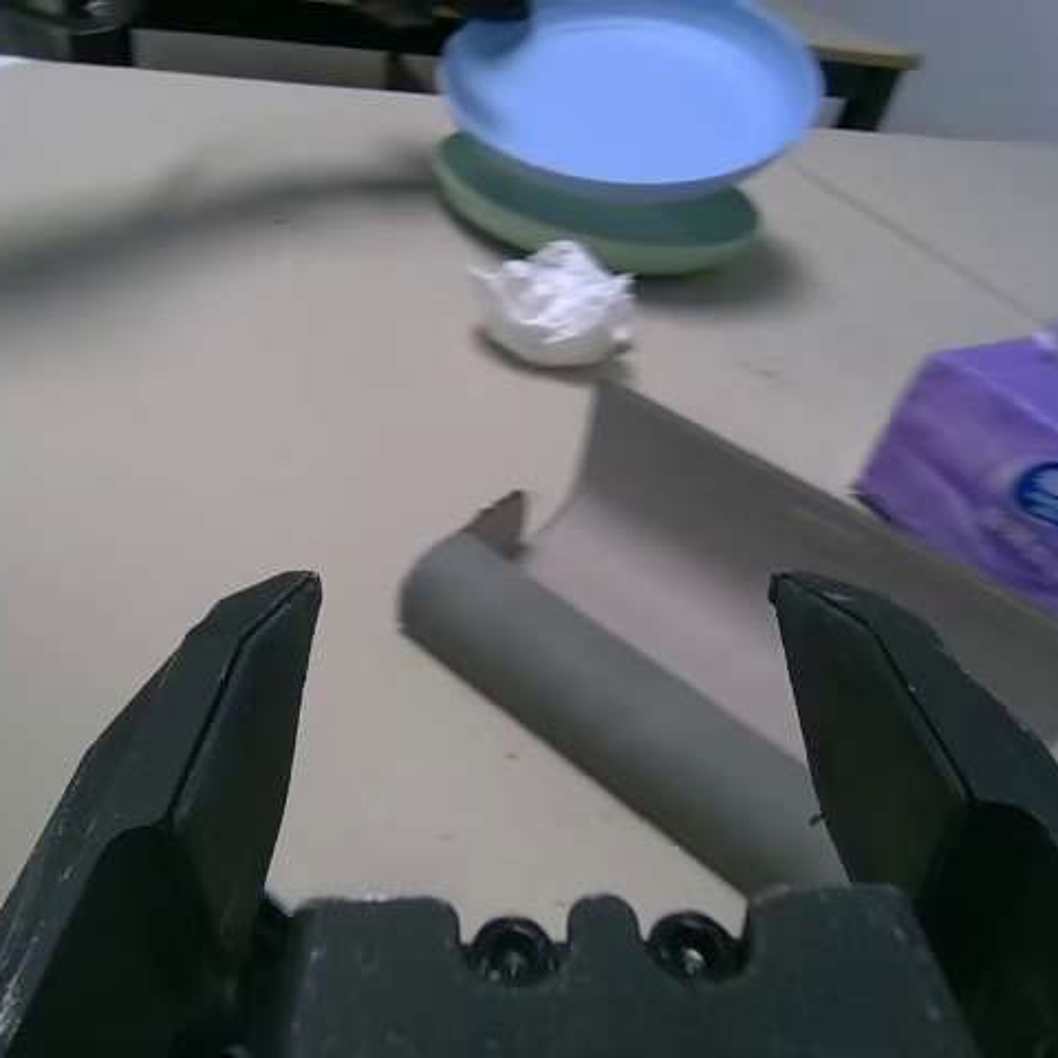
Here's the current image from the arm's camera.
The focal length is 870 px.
Does the white tissue wad at x=558, y=309 measure wider than 1in across? Answer in JSON. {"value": true}
What distance is the green plate at x=631, y=236 from the camera at (inches)? Answer in JSON. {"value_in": 16.9}
closer to camera: the purple tissue box or the pale blue plate at x=622, y=100? Answer in JSON. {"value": "purple tissue box"}
